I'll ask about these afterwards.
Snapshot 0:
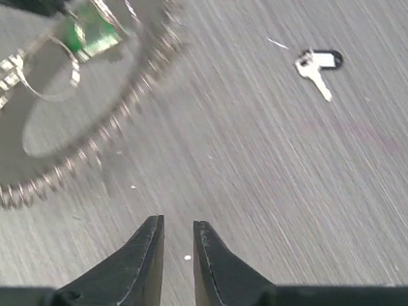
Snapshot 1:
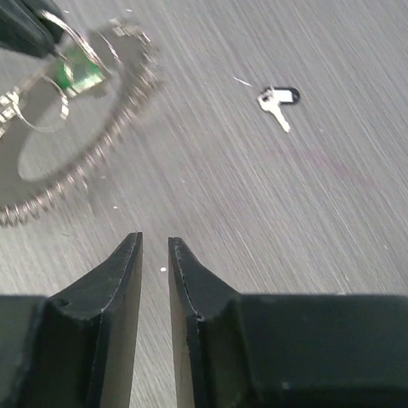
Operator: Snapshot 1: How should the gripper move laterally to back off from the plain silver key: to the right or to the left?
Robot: Left.
